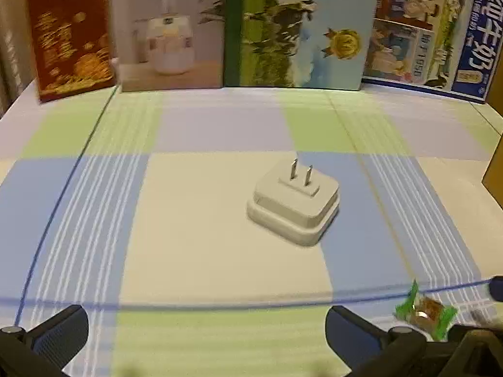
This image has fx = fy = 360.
Which side border of the image, left or right, has less space between it and the green-wrapped candy seen at x=426, y=312?
Answer: right
If this photo were flipped horizontally, which side would the green-wrapped candy seen at x=426, y=312 be on, right or left?
Answer: left
